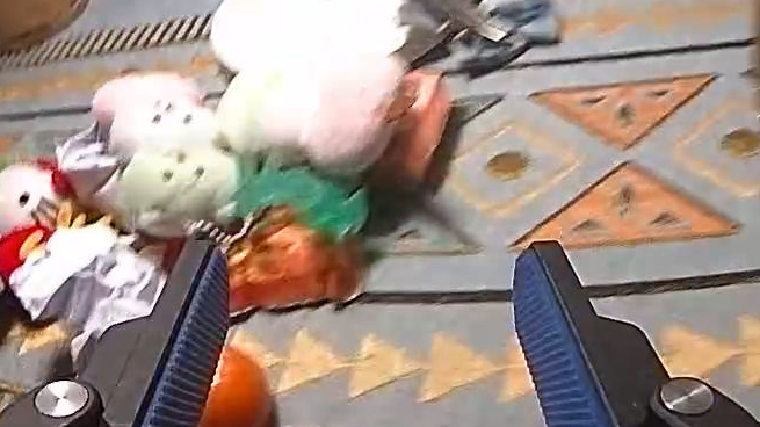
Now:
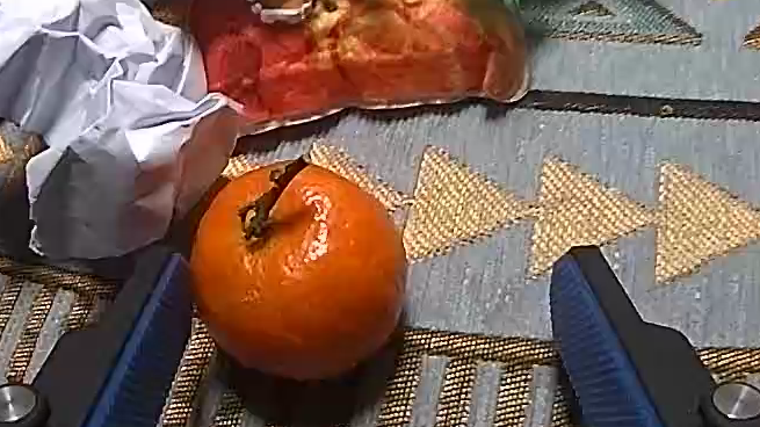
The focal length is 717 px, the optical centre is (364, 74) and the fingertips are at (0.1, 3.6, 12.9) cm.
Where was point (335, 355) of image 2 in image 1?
out of view
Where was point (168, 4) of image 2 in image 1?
[149, 247]
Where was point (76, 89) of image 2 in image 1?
[96, 303]
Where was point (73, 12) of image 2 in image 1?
[92, 261]
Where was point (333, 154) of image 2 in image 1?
[245, 335]
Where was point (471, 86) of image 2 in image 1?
[322, 292]
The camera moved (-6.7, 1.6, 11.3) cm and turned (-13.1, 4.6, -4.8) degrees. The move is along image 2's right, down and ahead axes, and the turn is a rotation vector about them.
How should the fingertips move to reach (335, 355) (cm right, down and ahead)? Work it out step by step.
Same point in image 1: out of view, so can't triangulate
Depth ≈ 11.7 cm
Right of the camera ≈ -0.5 cm
Down from the camera ≈ 4.9 cm
Offset = (right, down, depth) − fingertips = (-0.5, 4.9, 11.7) − (0.1, 3.6, 12.9) = (-0.6, 1.3, -1.2) cm
Between the fingers? yes
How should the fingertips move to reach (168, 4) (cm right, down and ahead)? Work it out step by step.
Same point in image 1: (149, 247)
Lens distortion: too large to triangulate
Depth ≈ 18.6 cm
Right of the camera = (x − centre x) × depth / focal length = (168 − 364) × 18.6 / 717 = -5.1 cm
Down from the camera = (y − centre y) × depth / focal length = (4 − 74) × 18.6 / 717 = -1.8 cm
Offset = (right, down, depth) − fingertips = (-5.1, -1.8, 18.6) − (0.1, 3.6, 12.9) = (-5.2, -5.4, 5.7) cm
Between the fingers? no
